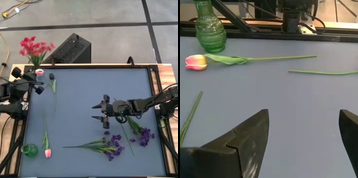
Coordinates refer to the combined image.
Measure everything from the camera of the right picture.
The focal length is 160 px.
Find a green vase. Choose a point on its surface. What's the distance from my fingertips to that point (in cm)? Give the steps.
Where the fingertips would meet: at (305, 116), depth ≈ 10.9 cm
Green vase: at (210, 34), depth ≈ 39.7 cm
Ahead = object depth - fingertip depth = 39.7 - 10.9 = 28.8 cm
Right of the fingertips ≈ -20.9 cm
Down from the fingertips ≈ -15.7 cm
Total distance = sqrt(ahead^2 + right^2 + down^2) = sqrt(28.8^2 + (-20.9)^2 + (-15.7)^2) = 38.9 cm
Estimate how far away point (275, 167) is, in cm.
23.1
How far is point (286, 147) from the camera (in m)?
0.254
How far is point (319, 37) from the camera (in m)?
0.516
